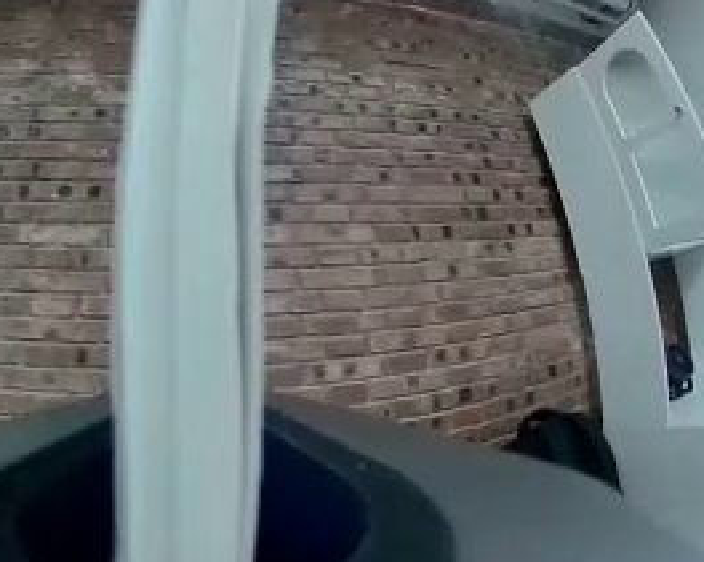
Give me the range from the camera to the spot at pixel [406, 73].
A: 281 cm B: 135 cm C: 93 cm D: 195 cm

B

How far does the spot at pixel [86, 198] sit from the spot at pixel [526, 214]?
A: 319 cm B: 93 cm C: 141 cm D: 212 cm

C

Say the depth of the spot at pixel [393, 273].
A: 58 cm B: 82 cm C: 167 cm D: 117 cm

D

